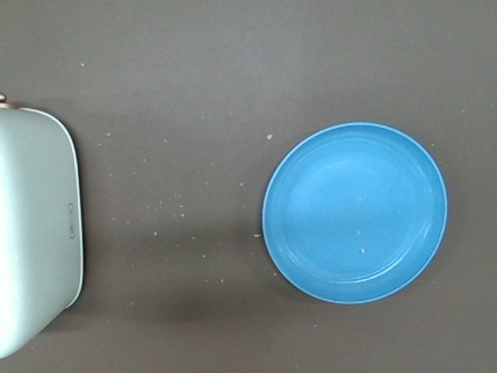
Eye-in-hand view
Query: How broad is the plate?
Result: approximately 19.8 cm
Query: What distance separates the plate from the camera?
Result: approximately 50.4 cm
